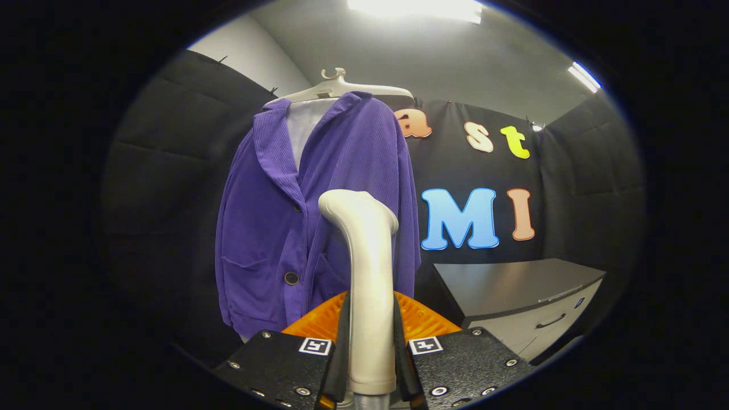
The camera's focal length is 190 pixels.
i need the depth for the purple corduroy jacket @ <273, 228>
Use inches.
10.3 inches
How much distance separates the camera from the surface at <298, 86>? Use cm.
188.5 centimetres
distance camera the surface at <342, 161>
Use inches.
10.4 inches
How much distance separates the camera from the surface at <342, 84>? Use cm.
34.5 centimetres
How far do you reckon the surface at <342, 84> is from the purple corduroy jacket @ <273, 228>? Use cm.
40.0 centimetres
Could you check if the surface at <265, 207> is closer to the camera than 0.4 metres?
yes
